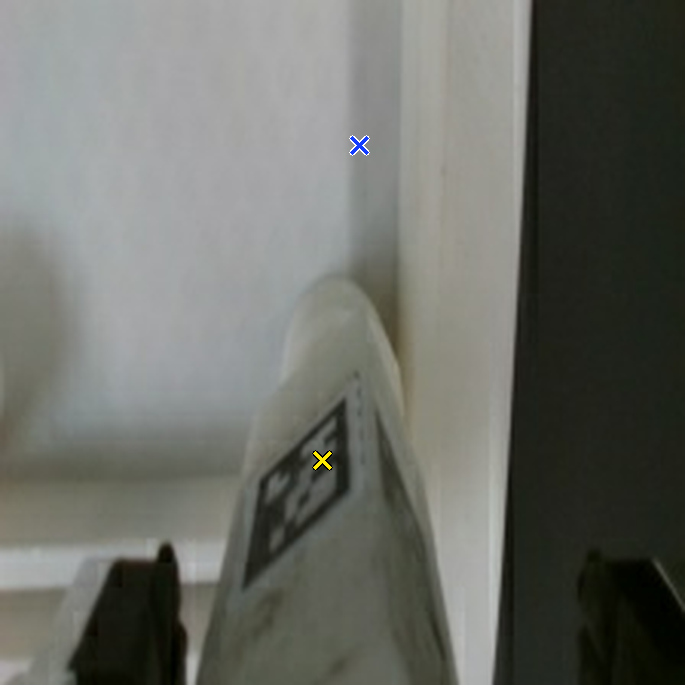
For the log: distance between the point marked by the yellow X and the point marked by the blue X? About 0.071 metres.
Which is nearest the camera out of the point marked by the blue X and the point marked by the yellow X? The point marked by the yellow X.
